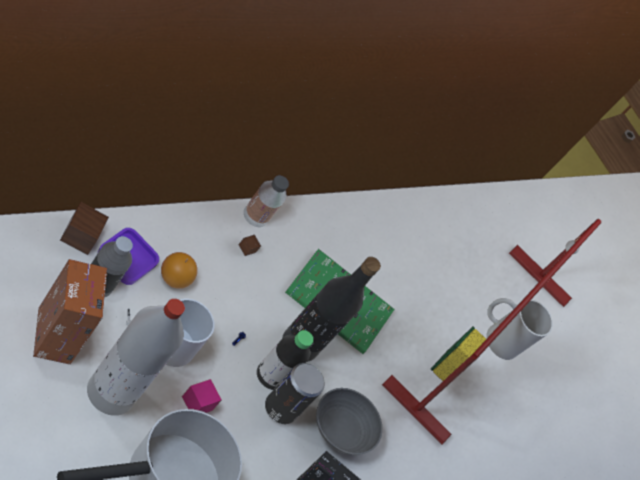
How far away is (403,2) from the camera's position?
318.1cm

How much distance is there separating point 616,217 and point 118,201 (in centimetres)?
109.5

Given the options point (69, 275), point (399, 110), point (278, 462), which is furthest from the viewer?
point (399, 110)

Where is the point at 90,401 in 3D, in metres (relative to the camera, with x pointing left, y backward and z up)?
(0.393, -2.792, -0.276)

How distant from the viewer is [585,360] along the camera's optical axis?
3.346 m

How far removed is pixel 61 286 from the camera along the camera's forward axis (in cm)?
271.6

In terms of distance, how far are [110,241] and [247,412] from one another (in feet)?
1.307

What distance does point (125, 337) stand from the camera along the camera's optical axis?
2.653 metres

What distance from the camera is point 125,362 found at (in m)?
2.669

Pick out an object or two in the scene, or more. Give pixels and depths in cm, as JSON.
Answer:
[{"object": "cube", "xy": [84, 228], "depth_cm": 290.2}, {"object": "box", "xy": [70, 312], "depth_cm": 266.9}]

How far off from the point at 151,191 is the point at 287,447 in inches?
32.68

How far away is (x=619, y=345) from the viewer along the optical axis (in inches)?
134.25

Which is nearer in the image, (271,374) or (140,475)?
(140,475)

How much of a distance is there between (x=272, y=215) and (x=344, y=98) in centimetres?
42.8

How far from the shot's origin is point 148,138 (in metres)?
3.319

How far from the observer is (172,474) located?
9.132 ft

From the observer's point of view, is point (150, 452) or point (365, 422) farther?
point (365, 422)

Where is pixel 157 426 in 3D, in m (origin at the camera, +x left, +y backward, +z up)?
(0.274, -2.751, -0.314)
